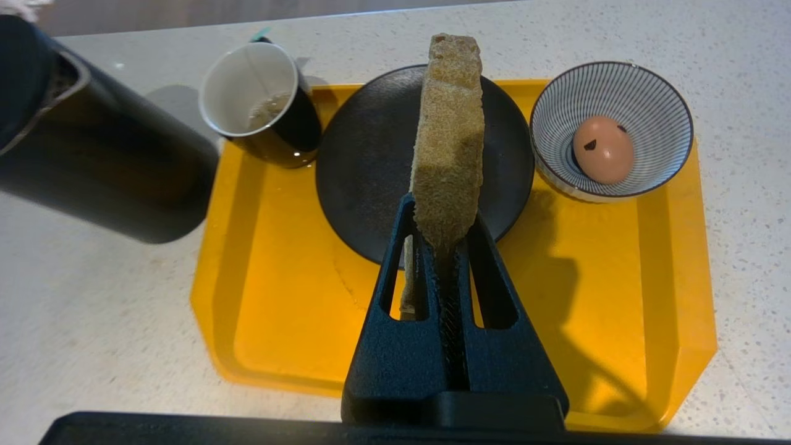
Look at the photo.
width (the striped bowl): 12 centimetres.
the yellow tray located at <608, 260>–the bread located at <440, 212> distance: 29 centimetres.
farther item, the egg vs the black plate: The black plate.
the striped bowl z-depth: 33 centimetres.
